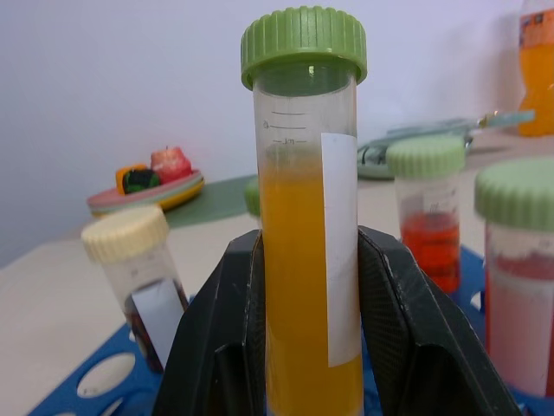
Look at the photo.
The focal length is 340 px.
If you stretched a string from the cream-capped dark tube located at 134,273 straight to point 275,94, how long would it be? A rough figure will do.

11 cm.

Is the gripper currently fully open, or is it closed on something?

Closed on an object.

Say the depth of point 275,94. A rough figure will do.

8 cm.

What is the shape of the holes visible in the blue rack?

The holes in the blue rack are round.

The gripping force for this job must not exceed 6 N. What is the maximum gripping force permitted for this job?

The maximum permitted gripping force is 6 N.

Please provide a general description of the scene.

A black gripper holds a capped transparent tube of yellow-orange liquid above a light-coloured table. Other capped containers with dark and red contents stand in a blue rack around it. In the background there are a plate of colourful items, a bottle of orange liquid and a plain pale wall.

